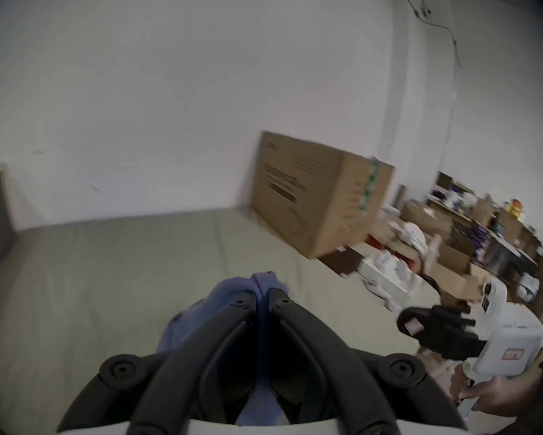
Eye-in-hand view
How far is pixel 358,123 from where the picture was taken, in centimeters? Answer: 154.8 centimeters.
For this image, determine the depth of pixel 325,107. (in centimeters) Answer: 127.1 centimeters.
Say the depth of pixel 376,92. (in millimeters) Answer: 1493 millimeters.
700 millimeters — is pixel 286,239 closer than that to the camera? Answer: Nope.
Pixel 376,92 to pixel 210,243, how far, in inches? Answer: 78.6 inches.
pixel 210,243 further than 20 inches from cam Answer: Yep.
